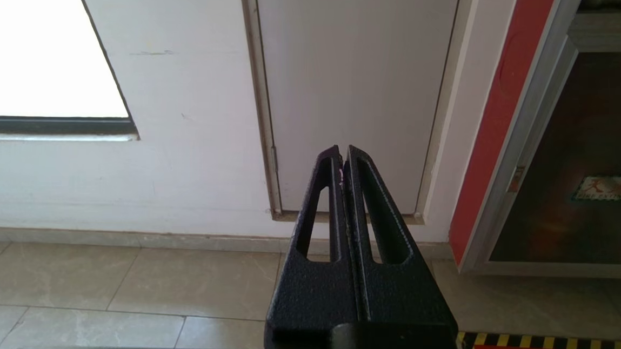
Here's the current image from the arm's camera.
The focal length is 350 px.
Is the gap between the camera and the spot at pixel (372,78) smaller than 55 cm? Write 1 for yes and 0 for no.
0
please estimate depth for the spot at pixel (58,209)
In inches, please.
56 in.
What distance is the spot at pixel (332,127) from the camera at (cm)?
112 cm.
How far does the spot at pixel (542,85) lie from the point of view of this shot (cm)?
76 cm.
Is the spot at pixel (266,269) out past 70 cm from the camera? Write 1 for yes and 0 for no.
1
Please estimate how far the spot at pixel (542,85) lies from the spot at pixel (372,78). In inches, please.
16 in.
